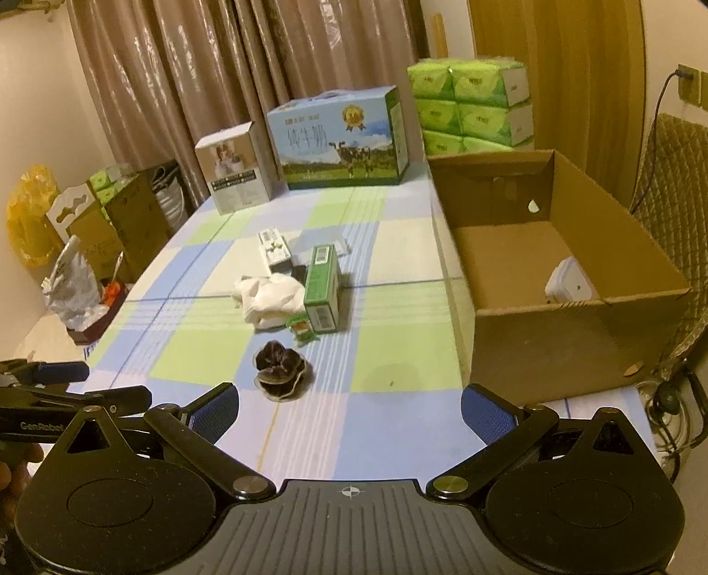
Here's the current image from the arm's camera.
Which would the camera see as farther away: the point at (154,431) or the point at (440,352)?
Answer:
The point at (440,352)
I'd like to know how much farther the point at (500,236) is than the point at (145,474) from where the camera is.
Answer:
Approx. 44.9 centimeters
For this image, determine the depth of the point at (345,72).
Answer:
Approx. 130.2 centimeters
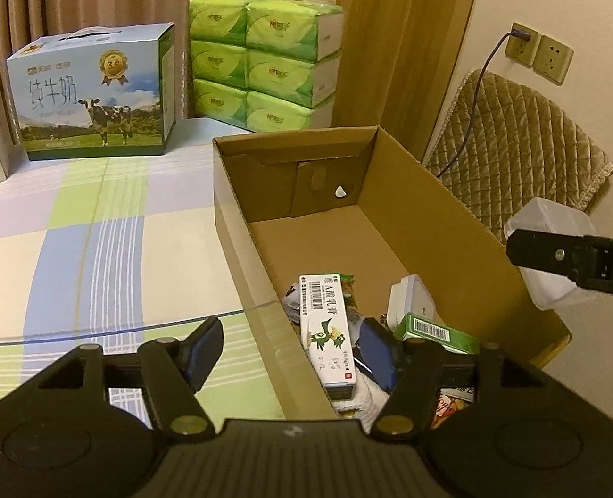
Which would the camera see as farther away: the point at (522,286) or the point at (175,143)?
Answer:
The point at (175,143)
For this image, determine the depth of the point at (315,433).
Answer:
Approx. 6.0 centimeters
